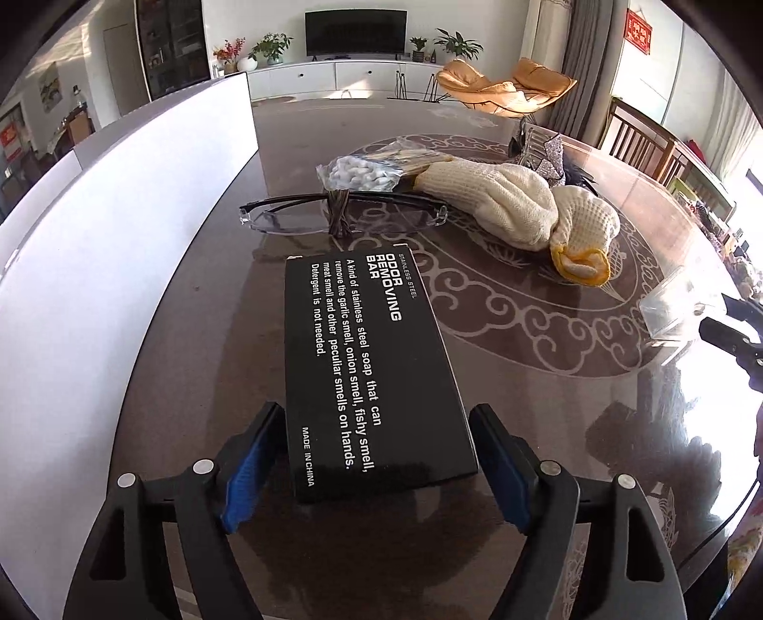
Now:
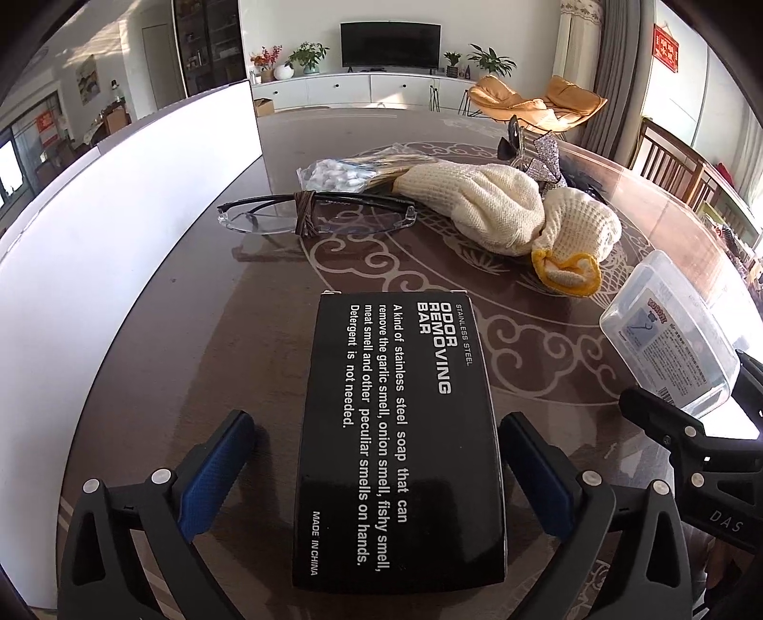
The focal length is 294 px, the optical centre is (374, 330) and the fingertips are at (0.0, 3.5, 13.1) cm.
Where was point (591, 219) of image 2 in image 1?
[597, 217]
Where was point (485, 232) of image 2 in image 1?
[511, 230]
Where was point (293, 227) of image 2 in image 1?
[326, 227]
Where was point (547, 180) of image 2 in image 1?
[552, 177]
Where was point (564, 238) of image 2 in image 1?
[574, 234]
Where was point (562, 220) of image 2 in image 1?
[573, 218]
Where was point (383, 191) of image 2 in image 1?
[407, 188]
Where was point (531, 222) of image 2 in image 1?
[549, 220]
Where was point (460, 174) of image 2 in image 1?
[483, 175]
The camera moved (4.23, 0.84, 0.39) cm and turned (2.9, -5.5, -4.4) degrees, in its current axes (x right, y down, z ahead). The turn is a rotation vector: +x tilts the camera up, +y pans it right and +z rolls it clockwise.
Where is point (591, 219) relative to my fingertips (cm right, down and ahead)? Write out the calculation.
Same point in image 1: (597, 217)
Lens distortion: too large to triangulate
Depth by eye ≈ 13.3 cm
Right of the camera ≈ 13.1 cm
Down from the camera ≈ -6.7 cm
From the fingertips = (right, down, depth) − fingertips = (13.1, -6.7, 13.3) − (0.0, 3.5, 13.1) = (13.1, -10.2, 0.2) cm
Between the fingers? no
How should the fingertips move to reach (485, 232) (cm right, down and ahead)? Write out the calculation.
Same point in image 1: (511, 230)
Lens distortion: too large to triangulate
Depth by eye ≈ 15.0 cm
Right of the camera ≈ 6.2 cm
Down from the camera ≈ -5.5 cm
From the fingertips = (right, down, depth) − fingertips = (6.2, -5.5, 15.0) − (0.0, 3.5, 13.1) = (6.2, -9.0, 1.9) cm
Between the fingers? no
